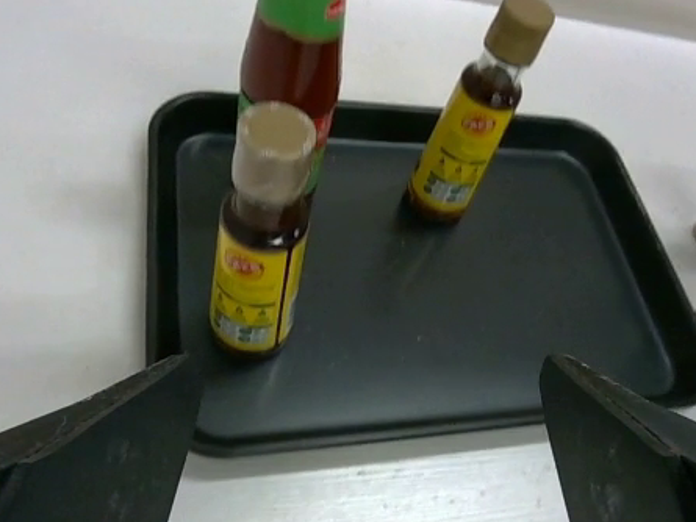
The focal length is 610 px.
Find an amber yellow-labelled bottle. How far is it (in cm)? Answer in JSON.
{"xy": [477, 114], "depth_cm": 34.0}
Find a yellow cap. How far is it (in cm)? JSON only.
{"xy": [521, 24], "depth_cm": 29.7}
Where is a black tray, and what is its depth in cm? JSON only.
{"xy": [427, 325], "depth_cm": 37.4}
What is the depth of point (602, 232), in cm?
45.8
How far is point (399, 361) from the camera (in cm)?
35.6
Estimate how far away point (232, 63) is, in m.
0.446
